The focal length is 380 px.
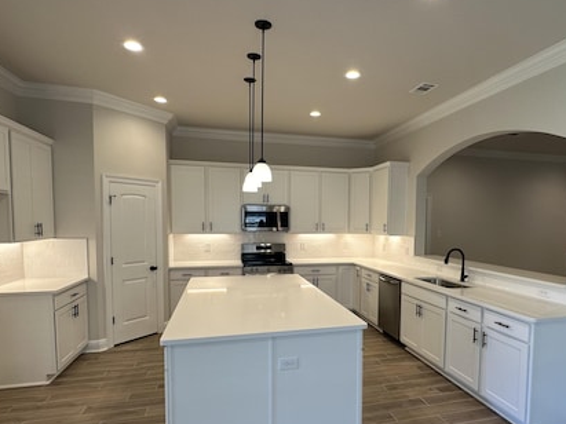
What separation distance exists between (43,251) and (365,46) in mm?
4013

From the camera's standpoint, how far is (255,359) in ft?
7.33

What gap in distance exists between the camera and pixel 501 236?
6.89 metres

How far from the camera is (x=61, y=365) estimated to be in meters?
3.75

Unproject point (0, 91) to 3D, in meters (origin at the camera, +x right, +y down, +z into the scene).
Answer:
(-2.70, -1.14, 4.08)

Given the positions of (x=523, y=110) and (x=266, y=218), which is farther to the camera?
(x=266, y=218)

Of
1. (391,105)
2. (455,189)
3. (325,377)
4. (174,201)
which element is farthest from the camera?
(455,189)

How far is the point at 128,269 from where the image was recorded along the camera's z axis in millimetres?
4757

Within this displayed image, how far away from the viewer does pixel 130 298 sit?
15.6 feet

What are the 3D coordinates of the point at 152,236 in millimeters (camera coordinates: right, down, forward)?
(-1638, 332, 5010)

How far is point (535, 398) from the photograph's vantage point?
2408 millimetres

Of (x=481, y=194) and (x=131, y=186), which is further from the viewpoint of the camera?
(x=481, y=194)

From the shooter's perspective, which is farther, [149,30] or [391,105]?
[391,105]

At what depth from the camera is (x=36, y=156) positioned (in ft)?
13.5

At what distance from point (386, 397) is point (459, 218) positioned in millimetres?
4587

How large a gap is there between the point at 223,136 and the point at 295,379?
4.58 meters

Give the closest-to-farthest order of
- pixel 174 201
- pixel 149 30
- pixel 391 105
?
pixel 149 30 → pixel 391 105 → pixel 174 201

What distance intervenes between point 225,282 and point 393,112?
2.97 m

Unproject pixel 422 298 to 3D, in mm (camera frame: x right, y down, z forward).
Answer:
(1497, 925, 3833)

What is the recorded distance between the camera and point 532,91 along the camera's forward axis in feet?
10.3

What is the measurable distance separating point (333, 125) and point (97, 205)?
3269mm

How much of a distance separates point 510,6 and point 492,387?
109 inches

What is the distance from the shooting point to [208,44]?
3.19 metres
